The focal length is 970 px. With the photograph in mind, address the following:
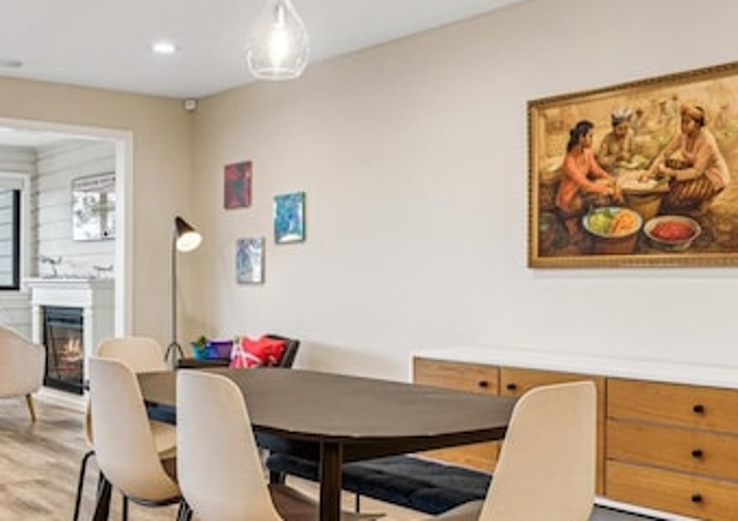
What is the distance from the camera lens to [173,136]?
6989 mm

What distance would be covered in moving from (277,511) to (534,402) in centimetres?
79

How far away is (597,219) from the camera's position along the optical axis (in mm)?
4422

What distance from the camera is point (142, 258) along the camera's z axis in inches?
267

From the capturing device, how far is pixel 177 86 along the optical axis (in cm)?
659

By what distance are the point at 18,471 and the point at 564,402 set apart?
12.8 feet

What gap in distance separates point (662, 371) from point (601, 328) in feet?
1.98

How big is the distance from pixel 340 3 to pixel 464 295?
1566 mm

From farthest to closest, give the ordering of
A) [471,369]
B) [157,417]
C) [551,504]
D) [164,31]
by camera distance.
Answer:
[164,31]
[471,369]
[157,417]
[551,504]

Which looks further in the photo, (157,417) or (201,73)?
(201,73)

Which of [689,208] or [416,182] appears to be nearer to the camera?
[689,208]

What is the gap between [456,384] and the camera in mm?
4431

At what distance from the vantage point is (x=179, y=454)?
249 centimetres

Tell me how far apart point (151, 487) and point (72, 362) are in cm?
552

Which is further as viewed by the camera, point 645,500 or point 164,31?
point 164,31

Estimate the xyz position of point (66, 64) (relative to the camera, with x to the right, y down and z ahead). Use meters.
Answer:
(-1.86, -1.21, 5.88)

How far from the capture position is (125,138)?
22.1 ft

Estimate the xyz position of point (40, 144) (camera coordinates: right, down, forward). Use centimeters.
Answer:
(-312, -110, 900)

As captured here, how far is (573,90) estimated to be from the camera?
4572mm

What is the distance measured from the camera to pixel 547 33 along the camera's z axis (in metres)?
4.70

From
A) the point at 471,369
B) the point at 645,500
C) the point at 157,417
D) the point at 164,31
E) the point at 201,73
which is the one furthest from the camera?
the point at 201,73

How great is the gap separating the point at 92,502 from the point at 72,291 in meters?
3.59

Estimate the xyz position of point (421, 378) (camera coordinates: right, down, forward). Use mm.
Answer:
(239, 551, 4548)
